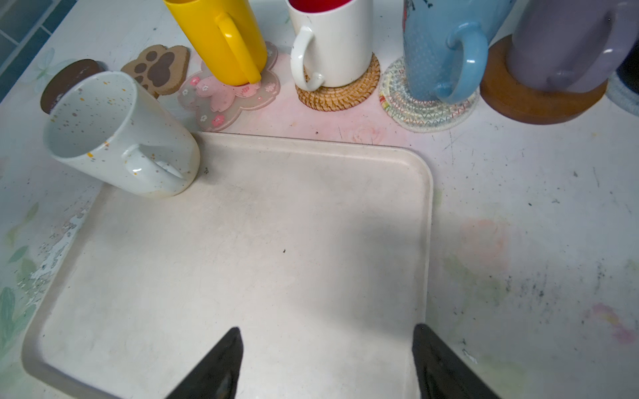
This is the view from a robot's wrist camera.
Question: Please tell me the depth of the speckled mug at (120, 138) as seen from the camera. Measure in centimetres. Roughly is fine.
Answer: 18 centimetres.

Question: Can you tell how far point (96, 47) is from the camera in centimetres? Roughly is fine.
Answer: 43 centimetres.

Question: Guess how far point (221, 166) is from the lens. Measure in centimetres. Roughly is fine.
Answer: 27 centimetres.

Question: Is point (199, 187) or point (409, 245) the nearer one?
Answer: Point (409, 245).

Question: How far apart are point (290, 280) and point (199, 187) in real space, point to point in centimetres? Roughly is fine.
Answer: 16 centimetres.

Question: In this picture, how far from the camera is point (532, 129) in centimetres? Roughly is fine.
Answer: 22 centimetres.

